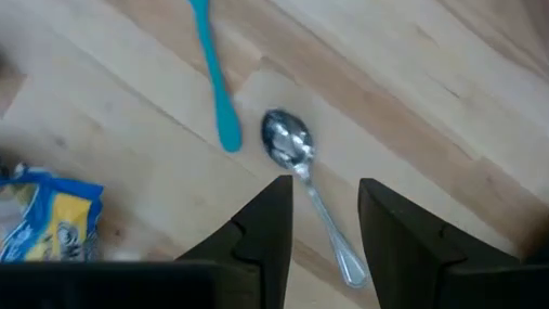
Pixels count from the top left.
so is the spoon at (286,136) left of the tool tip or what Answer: Yes
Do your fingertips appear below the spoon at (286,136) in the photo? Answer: Yes
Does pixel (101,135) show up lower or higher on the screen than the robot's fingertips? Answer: Higher
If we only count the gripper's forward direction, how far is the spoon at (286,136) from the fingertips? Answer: 6.1 in
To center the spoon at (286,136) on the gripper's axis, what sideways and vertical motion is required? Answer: 0.7 in to the left, 1.6 in down
